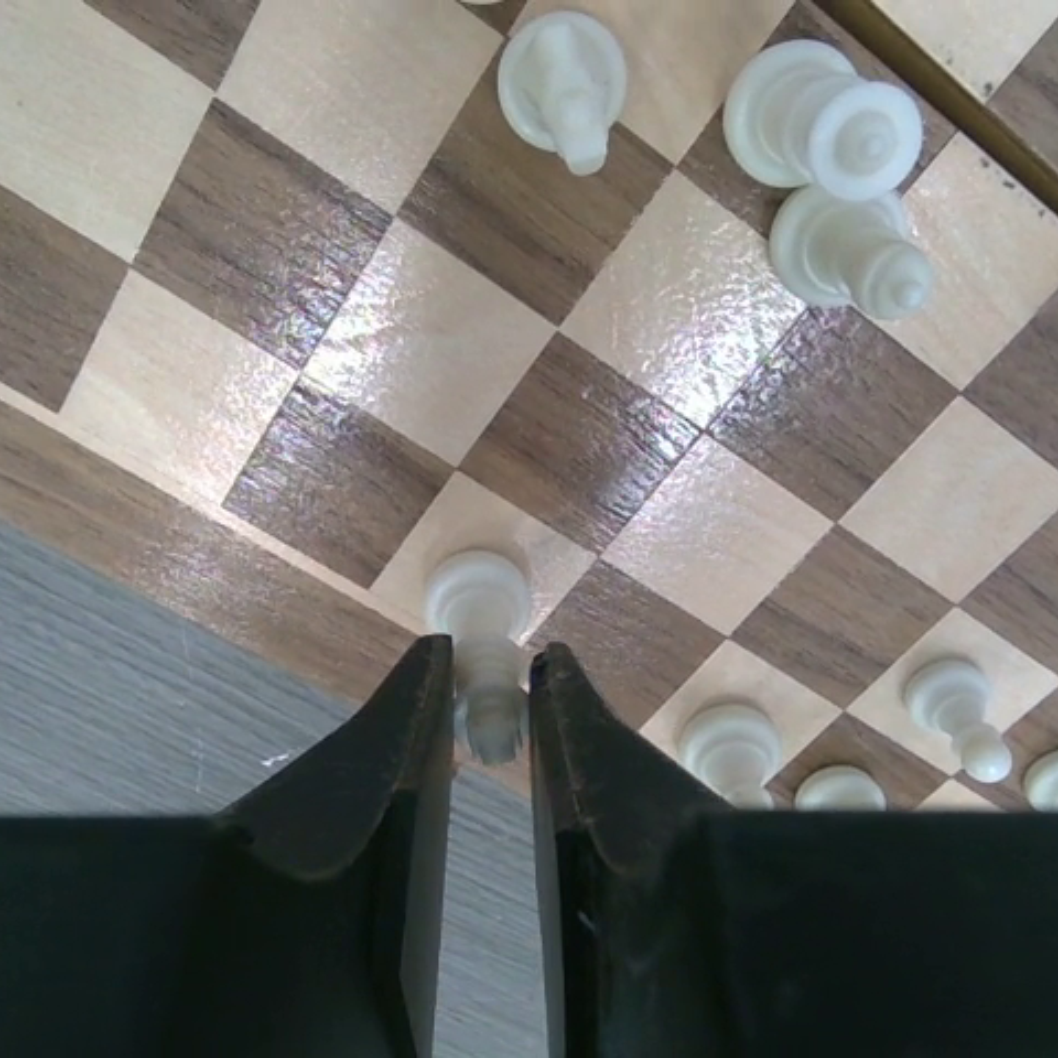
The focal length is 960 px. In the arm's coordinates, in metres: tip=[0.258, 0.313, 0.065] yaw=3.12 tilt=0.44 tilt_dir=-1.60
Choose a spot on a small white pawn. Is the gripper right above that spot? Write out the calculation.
Small white pawn: pixel (948, 688)
Where the gripper would land: (487, 619)
Error right in the image: about 0.086 m
Error up in the image: about -0.022 m
Image right, in the arm's axes = (cos(yaw), sin(yaw)) = (cos(3.12), sin(3.12)) = (-1.000, 0.022)
Image up, in the arm's axes = (-sin(yaw), cos(yaw)) = (-0.022, -1.000)
Move = error right * image right + error up * image up = 0.086 * (-1.000, 0.022) + (-0.022) * (-0.022, -1.000) = (-0.086, 0.024) m
Target = tip + move = (0.258, 0.313) + (-0.086, 0.024) = (0.172, 0.337) m
Length of the move = sqrt((-0.086)^2 + 0.024^2) = 0.089 m
Lined up (within 0.02 m)? 0.089 >= 0.02, so no
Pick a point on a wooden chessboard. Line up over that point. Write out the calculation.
Wooden chessboard: pixel (184, 281)
Where the gripper would land: (487, 619)
Error right in the image: about -0.047 m
Error up in the image: about 0.053 m
Image right, in the arm's axes = (cos(yaw), sin(yaw)) = (cos(3.12), sin(3.12)) = (-1.000, 0.022)
Image up, in the arm's axes = (-sin(yaw), cos(yaw)) = (-0.022, -1.000)
Move = error right * image right + error up * image up = -0.047 * (-1.000, 0.022) + 0.053 * (-0.022, -1.000) = (0.046, -0.054) m
Target = tip + move = (0.258, 0.313) + (0.046, -0.054) = (0.304, 0.259) m
Length of the move = sqrt(0.046^2 + (-0.054)^2) = 0.071 m
Lined up before moving (within 0.02 m)? 0.071 >= 0.02, so no
